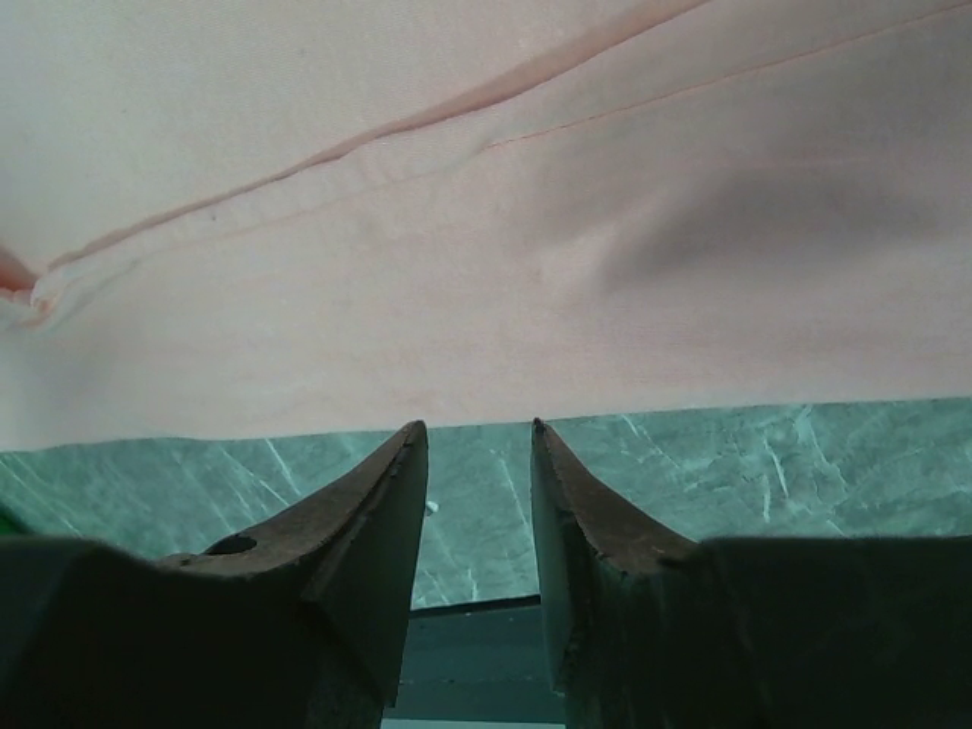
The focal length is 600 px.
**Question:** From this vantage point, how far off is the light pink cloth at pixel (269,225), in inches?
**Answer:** approximately 8.2 inches

